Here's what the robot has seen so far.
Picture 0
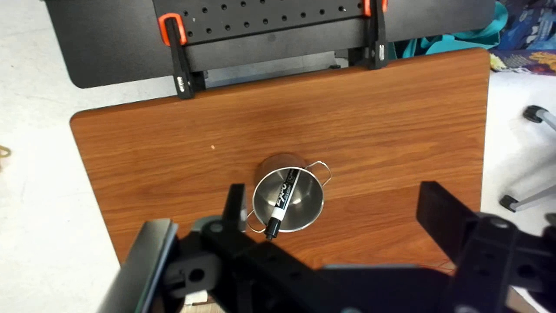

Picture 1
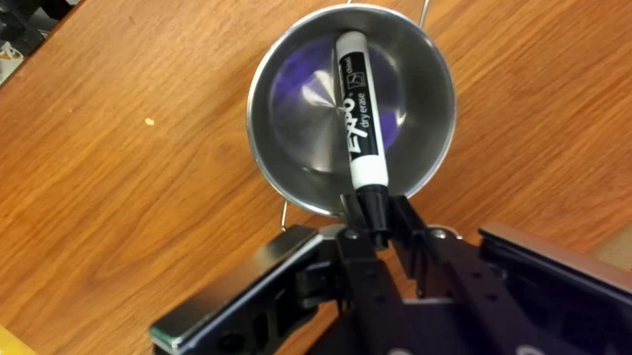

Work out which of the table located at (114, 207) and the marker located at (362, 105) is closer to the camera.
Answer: the marker
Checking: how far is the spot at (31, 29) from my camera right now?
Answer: 0.212 meters
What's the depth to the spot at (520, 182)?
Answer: 0.238 meters
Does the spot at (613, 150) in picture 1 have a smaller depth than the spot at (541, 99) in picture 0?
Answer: yes
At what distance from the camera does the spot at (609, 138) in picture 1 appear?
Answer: 0.232 meters
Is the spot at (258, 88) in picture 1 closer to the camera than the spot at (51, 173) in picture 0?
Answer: yes
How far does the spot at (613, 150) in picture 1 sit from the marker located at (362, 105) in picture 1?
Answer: 0.181 meters
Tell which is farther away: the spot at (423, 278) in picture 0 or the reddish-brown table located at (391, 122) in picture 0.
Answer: the reddish-brown table located at (391, 122) in picture 0
